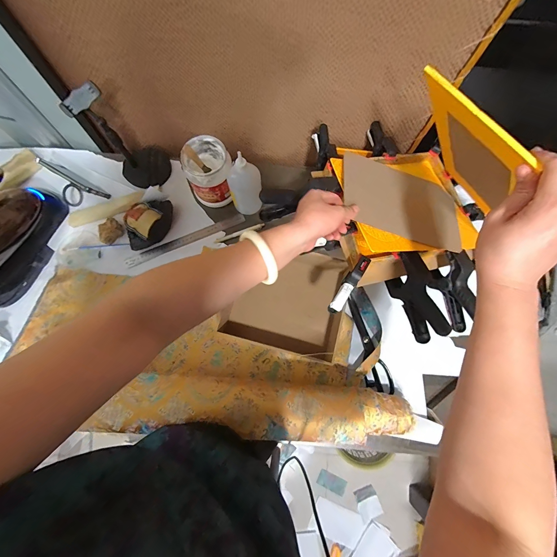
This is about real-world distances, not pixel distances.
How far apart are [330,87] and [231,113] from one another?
0.252 meters

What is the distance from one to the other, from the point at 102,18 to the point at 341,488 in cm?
163.6

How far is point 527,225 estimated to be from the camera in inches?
9.86

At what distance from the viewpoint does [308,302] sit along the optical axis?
675 millimetres

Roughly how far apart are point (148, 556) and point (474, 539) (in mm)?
245

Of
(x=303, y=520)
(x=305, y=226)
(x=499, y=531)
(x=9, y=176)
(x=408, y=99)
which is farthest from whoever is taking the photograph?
(x=303, y=520)

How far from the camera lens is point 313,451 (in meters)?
1.258

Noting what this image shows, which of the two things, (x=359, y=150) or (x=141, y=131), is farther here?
(x=141, y=131)

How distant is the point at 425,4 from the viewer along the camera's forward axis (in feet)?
1.353

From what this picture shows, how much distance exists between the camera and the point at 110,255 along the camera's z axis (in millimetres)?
676

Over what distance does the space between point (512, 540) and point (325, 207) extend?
0.367 m

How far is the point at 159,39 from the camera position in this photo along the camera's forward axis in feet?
1.754

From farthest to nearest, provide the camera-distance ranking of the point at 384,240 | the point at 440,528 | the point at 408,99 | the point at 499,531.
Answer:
1. the point at 408,99
2. the point at 384,240
3. the point at 440,528
4. the point at 499,531

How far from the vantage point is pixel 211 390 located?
1.806ft

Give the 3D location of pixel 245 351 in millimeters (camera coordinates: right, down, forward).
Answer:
(-79, 174, 651)

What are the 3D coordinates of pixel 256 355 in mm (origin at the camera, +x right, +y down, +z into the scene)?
(-52, 183, 649)

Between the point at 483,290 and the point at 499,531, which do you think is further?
the point at 483,290

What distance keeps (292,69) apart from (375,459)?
1234 millimetres

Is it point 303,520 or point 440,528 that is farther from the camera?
point 303,520

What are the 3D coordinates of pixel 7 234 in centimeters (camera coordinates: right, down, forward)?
(-58.8, -9.6, 59.5)

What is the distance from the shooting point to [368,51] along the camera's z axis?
1.605 feet

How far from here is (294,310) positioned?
67.3 centimetres

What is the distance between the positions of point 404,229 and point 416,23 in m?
0.323
